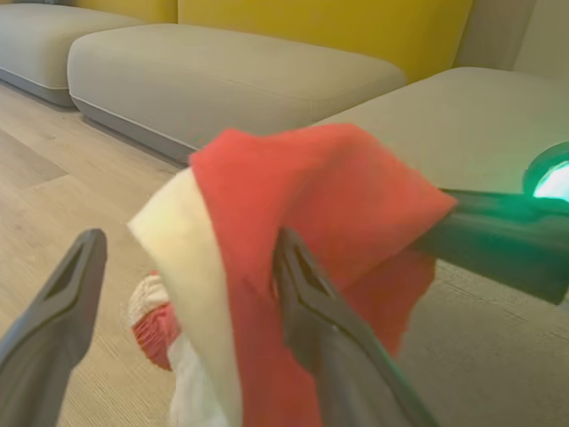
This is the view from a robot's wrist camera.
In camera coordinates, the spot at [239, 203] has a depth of 11.7 cm.
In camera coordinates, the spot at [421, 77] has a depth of 141.6 cm.
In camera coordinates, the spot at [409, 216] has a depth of 15.4 cm.
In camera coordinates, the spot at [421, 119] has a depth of 81.5 cm.
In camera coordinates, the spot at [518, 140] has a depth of 76.7 cm.
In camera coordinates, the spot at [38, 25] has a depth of 160.6 cm.
